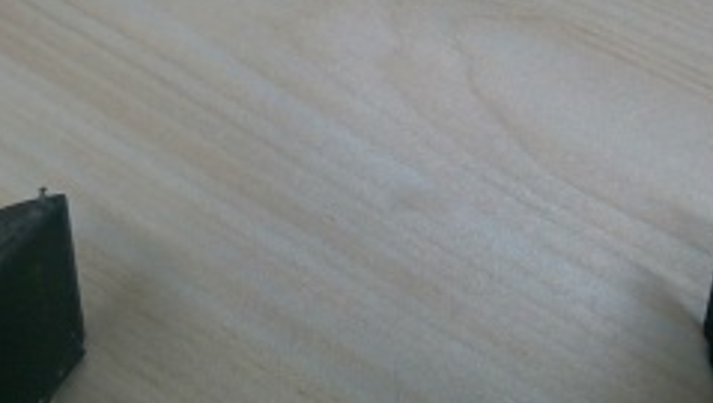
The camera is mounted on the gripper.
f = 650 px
Which is farther out, the spot at pixel (x=43, y=258) or the spot at pixel (x=195, y=395)? Reply in plain English.
Of the spot at pixel (x=43, y=258) and the spot at pixel (x=195, y=395), the one farther from the camera is the spot at pixel (x=195, y=395).
Can you tell how far the spot at pixel (x=565, y=132) is from the camera in inches? Reply in plain English.
The distance from the camera to the spot at pixel (x=565, y=132) comes out to 4.5 inches.
What is the depth value of the spot at pixel (x=437, y=288) in inches? Reply in plain English.
Seen from the camera, the spot at pixel (x=437, y=288) lies at a depth of 4.0 inches.
Now find how far the spot at pixel (x=440, y=285) is from the spot at pixel (x=565, y=132). In inches, please. Reply in plain English.
The 3D distance between the spot at pixel (x=565, y=132) and the spot at pixel (x=440, y=285) comes to 1.4 inches.
What distance is the spot at pixel (x=469, y=255) from the camera at in inches? Reply in plain English.
The distance between the lens and the spot at pixel (x=469, y=255) is 4.1 inches.
I'm wondering how far the spot at pixel (x=562, y=311) is from the spot at pixel (x=469, y=255). In inches, please. Reply in plain English.
A string stretched from the spot at pixel (x=469, y=255) to the spot at pixel (x=562, y=311) would measure 0.6 inches.
What's the distance from my viewpoint to the spot at pixel (x=440, y=285) in inches? Reply in plain English.
In this image, the depth of the spot at pixel (x=440, y=285) is roughly 4.0 inches.
